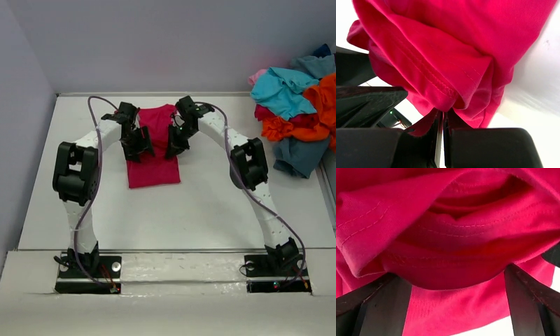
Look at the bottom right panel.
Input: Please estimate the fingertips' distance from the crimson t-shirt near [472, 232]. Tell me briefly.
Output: 2.9 cm from the fingertips.
